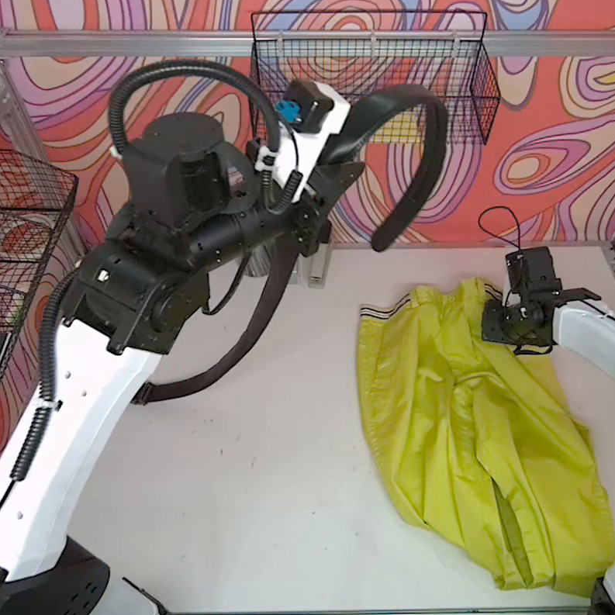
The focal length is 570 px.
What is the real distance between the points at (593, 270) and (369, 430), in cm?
64.2
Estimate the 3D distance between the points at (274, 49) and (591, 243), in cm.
82.1
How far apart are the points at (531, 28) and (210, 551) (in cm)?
96.6
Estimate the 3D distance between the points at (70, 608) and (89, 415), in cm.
16.5
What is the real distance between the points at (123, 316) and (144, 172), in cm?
10.0
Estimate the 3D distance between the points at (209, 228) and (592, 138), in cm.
90.3
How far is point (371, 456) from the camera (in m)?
0.922
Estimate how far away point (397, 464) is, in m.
0.879
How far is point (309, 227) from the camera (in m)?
0.488
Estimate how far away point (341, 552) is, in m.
0.834
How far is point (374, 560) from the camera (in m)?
0.827
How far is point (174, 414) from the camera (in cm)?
97.2
